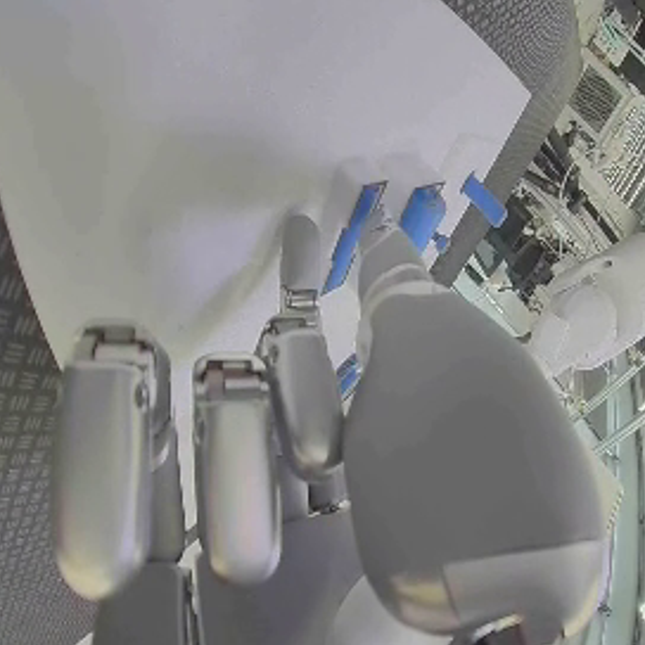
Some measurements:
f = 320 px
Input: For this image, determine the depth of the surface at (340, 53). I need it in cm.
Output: Depth: 9.0 cm.
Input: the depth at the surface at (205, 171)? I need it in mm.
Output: About 86 mm from the camera.
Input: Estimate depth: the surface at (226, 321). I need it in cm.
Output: 13.8 cm.
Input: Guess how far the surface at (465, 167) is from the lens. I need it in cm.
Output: The camera is 23.0 cm from the surface at (465, 167).
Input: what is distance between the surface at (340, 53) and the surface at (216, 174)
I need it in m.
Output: Somewhere around 0.050 m.
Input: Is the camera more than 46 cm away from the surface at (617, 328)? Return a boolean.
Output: false
